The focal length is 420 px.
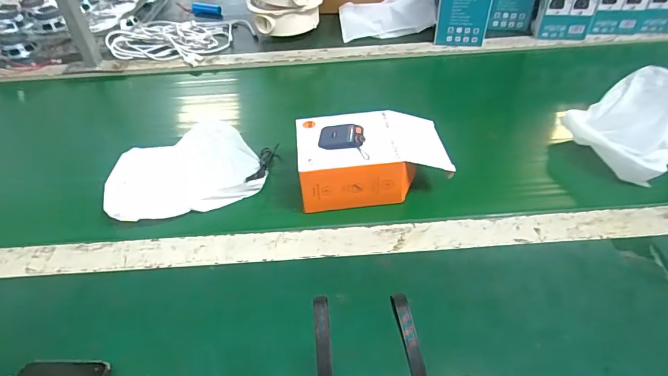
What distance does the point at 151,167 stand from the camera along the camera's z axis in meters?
0.525

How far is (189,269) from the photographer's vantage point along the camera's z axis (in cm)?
41.5

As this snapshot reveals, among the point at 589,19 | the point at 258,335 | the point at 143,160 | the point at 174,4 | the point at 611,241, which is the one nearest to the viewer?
the point at 258,335

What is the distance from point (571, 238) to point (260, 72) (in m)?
0.636

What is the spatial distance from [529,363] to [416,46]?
0.596 m

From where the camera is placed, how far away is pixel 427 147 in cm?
46.5

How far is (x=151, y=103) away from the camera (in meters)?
0.882

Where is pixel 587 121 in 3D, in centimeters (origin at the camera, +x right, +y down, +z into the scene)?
(32.4, -8.5, 53.5)

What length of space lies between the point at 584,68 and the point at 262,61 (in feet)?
2.005

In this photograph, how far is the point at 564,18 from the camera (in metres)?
0.754

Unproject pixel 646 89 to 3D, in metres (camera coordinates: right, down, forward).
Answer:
(0.389, -0.123, 0.520)

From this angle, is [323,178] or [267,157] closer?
[323,178]

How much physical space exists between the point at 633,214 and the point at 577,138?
0.124m

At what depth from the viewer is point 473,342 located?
34.9 cm

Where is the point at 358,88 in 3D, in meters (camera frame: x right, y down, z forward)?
(0.050, -0.205, 0.861)

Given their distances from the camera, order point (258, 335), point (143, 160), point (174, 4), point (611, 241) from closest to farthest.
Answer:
point (258, 335)
point (611, 241)
point (143, 160)
point (174, 4)

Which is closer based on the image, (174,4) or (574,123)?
(574,123)

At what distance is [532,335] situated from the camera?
352mm

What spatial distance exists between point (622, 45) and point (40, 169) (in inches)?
47.60

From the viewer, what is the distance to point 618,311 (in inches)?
14.34

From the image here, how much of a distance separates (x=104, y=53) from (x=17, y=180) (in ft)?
1.253

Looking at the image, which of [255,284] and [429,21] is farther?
[429,21]

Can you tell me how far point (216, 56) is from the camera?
2.551 ft
